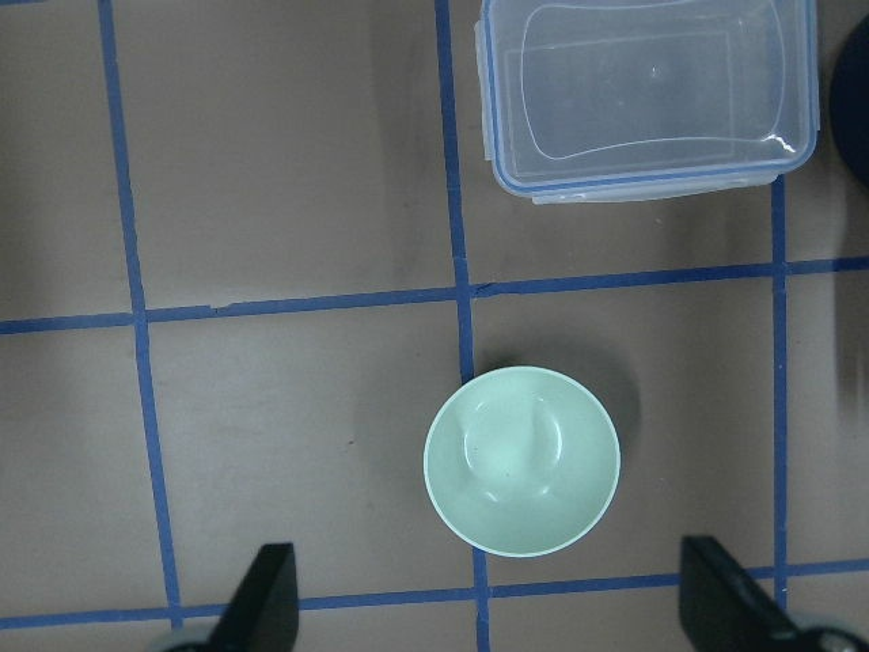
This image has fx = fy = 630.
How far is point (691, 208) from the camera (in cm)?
46.4
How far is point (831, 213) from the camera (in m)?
0.464
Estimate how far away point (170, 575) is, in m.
0.498
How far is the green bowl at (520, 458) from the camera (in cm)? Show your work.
Actual span ≈ 13.5 cm
Edges: (424, 461), (619, 461)
Span in the image = 619 - 424 = 195 px
Distance = focal length * actual span / span in the image = 630 * 13.5 / 195 = 43.6 cm
